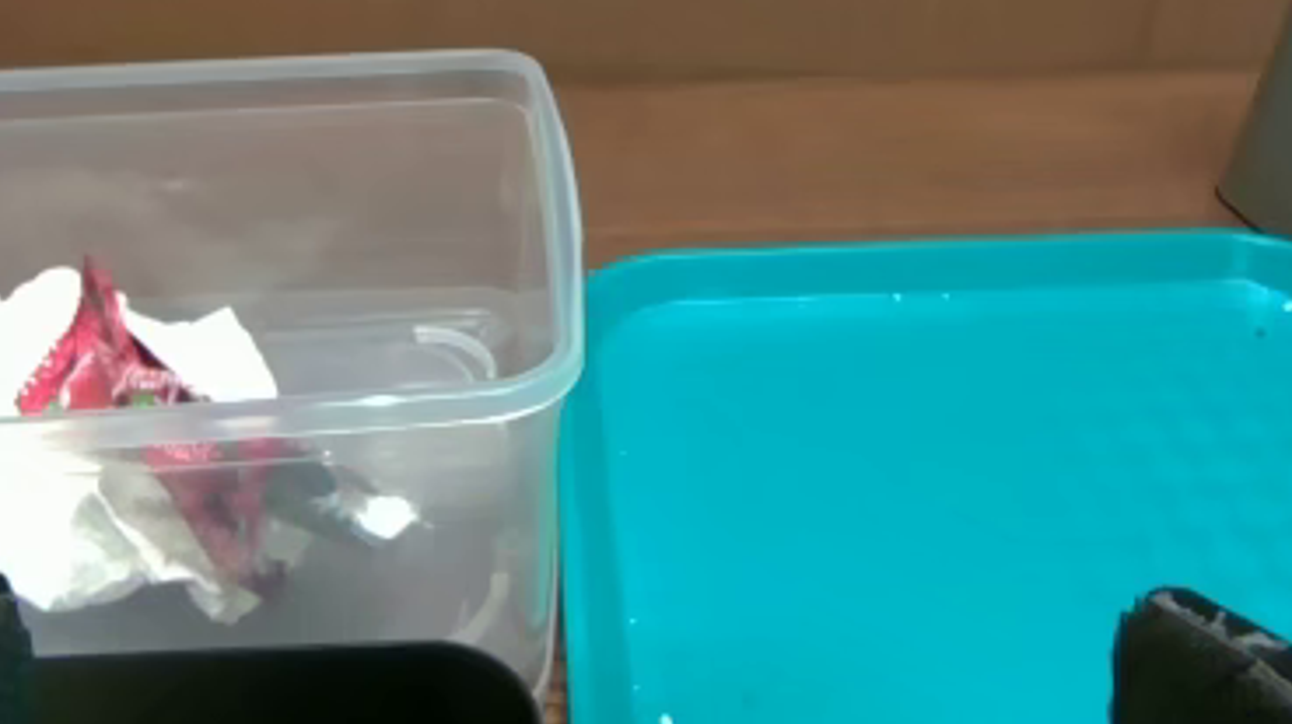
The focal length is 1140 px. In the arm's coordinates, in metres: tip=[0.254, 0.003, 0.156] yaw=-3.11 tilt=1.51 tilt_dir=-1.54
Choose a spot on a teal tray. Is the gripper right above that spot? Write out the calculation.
Teal tray: at (919, 442)
Where the gripper would land: below the picture
Offset right in the picture: about 0.107 m
Offset up in the picture: about 0.210 m
Picture right, in the arm's axes = (cos(yaw), sin(yaw)) = (cos(-3.11), sin(-3.11)) = (-1.000, -0.032)
Picture up, in the arm's axes = (-sin(yaw), cos(yaw)) = (0.032, -1.000)
Move = offset right * picture right + offset up * picture up = 0.107 * (-1.000, -0.032) + 0.210 * (0.032, -1.000) = (-0.100, -0.213) m
Goal = tip + move = (0.254, 0.003) + (-0.100, -0.213) = (0.154, -0.210) m
Distance to move = sqrt((-0.100)^2 + (-0.213)^2) = 0.235 m
Lined up (within 0.02 m)? 0.235 >= 0.02, so no
